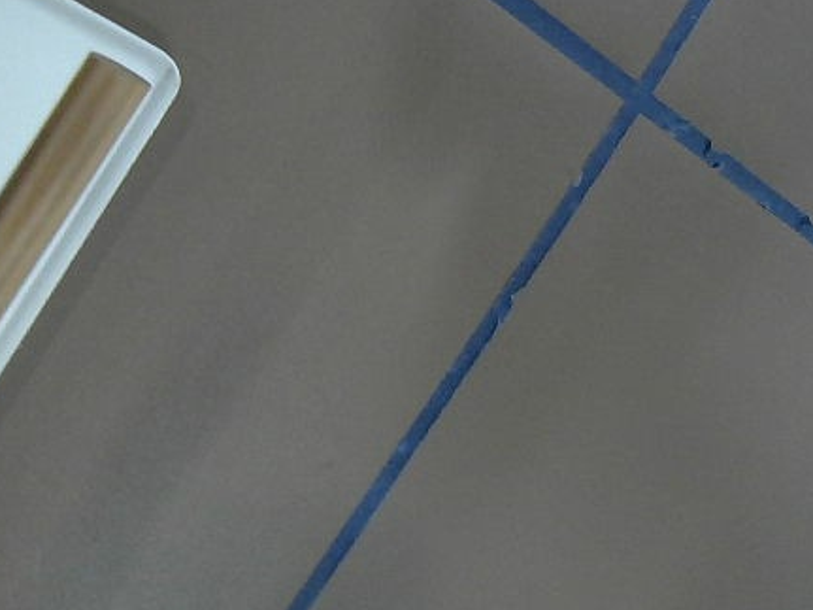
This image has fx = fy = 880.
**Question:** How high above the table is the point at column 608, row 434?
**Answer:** Its height is 0cm.

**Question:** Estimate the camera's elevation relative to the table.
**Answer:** The camera is at 32cm.

